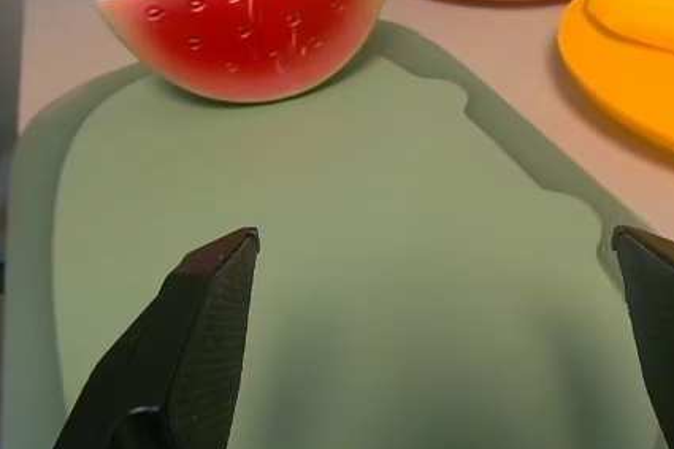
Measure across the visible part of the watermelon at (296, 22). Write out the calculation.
Physical size ≈ 10.4 cm
Opposite edges: (141, 61), (382, 2)
Size in the image = √((382 − 141)² + (61 − 2)²) = 248 px
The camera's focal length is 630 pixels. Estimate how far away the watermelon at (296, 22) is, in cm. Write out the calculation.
Depth = focal length × physical size ÷ size in the image = 630 × 10.4 ÷ 248 = 26.4 cm
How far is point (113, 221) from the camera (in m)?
0.225
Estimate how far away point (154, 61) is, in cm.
25.2
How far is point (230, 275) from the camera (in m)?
0.111
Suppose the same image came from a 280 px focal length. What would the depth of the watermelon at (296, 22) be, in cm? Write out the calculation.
Depth = focal length × physical size ÷ size in the image = 280 × 10.4 ÷ 248 = 11.7 cm
